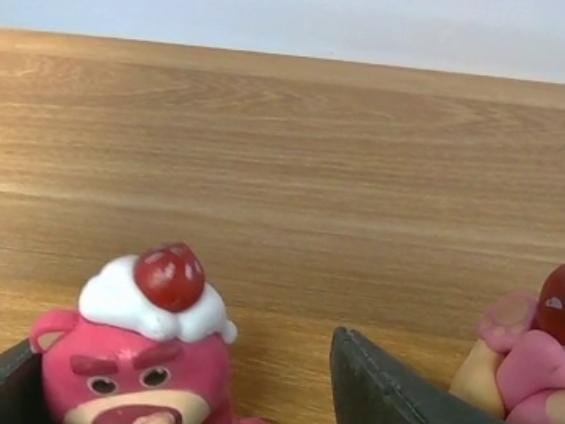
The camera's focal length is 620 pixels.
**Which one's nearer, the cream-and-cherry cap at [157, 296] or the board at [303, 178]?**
the cream-and-cherry cap

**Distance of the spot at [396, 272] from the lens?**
around 0.190 meters

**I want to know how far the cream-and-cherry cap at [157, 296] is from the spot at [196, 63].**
around 0.155 meters

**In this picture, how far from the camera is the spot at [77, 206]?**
around 0.197 meters

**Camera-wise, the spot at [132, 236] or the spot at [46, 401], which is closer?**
the spot at [46, 401]

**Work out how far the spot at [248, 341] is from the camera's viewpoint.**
around 0.169 meters

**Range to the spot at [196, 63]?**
around 0.252 meters

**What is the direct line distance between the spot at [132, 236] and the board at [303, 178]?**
around 0.061 meters

